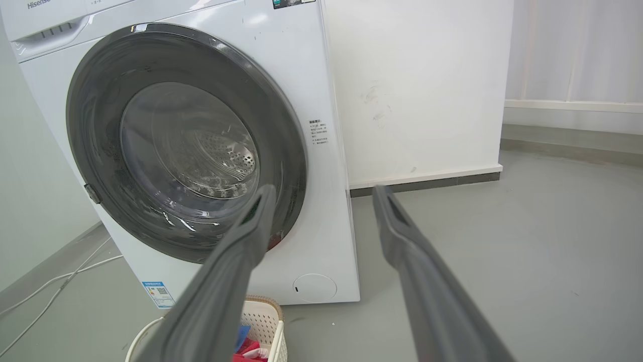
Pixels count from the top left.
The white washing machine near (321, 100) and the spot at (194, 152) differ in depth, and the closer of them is the white washing machine near (321, 100).
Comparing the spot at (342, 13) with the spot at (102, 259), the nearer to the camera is the spot at (342, 13).
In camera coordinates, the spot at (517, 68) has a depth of 128.1cm.
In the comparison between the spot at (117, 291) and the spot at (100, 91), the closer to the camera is the spot at (100, 91).
